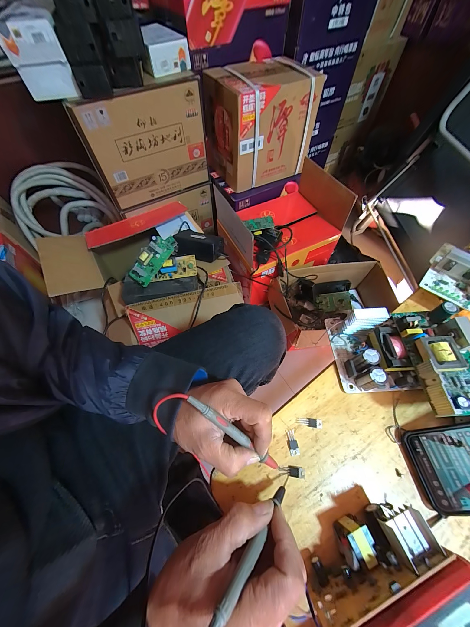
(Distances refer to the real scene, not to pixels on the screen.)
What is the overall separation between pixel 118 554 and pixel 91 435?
0.16 m

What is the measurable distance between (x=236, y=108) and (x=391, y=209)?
66.5 centimetres

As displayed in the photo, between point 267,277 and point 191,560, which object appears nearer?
point 191,560

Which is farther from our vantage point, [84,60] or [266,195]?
[266,195]

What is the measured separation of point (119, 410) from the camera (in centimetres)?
27.5

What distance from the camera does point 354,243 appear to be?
1.11 metres

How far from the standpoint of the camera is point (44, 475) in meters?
0.25

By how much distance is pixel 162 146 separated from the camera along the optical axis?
0.75 metres

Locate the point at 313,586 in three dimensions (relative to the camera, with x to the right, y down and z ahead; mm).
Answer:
(72, 251, 209)

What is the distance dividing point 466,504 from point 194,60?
42.36 inches

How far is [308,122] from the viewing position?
0.78 meters

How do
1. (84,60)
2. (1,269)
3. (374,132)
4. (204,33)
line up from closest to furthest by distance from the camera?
(1,269) → (84,60) → (204,33) → (374,132)

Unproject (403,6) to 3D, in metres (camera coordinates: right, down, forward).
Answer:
(0.667, -1.218, 0.902)

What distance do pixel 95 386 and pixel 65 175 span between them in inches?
42.08

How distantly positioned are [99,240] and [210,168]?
53.9 cm

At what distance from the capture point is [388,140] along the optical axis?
1019mm

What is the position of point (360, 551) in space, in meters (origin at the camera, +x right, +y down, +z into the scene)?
(0.113, 0.214, 0.204)

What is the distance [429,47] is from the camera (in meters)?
0.95

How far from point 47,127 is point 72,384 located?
1060 millimetres

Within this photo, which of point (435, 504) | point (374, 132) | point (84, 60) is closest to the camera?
point (435, 504)

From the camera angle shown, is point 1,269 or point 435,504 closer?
point 435,504

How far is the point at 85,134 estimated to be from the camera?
2.022ft

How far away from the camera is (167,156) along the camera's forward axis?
0.78 metres
